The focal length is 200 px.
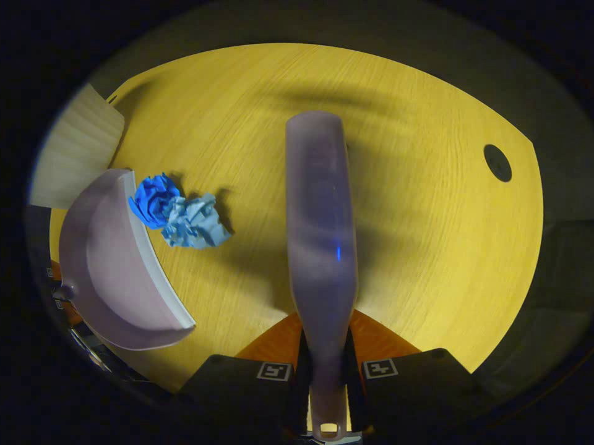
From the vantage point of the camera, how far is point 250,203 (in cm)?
16.2

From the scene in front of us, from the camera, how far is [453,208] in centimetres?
13.7

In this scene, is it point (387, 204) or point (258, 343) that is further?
point (387, 204)

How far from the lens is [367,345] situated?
0.250 feet

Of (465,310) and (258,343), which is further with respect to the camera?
(465,310)

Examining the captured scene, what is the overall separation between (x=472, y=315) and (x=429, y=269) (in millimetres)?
98

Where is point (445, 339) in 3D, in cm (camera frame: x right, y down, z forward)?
(14.8, 13.8, 12.5)

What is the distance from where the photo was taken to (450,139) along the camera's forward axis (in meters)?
0.141

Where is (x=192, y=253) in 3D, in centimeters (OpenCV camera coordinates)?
(-10.1, 3.2, 16.8)

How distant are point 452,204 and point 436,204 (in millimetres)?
20

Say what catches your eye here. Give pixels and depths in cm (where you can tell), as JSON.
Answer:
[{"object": "table", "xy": [417, 186], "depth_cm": 14.2}, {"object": "broom", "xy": [321, 247]}]

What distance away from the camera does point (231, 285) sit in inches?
6.31

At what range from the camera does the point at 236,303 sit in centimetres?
15.9

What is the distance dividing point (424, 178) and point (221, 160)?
185mm

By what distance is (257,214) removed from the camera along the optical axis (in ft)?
0.526

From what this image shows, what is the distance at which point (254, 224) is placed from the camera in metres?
0.160

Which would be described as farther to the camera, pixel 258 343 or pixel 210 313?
pixel 210 313

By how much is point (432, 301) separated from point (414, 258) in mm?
53
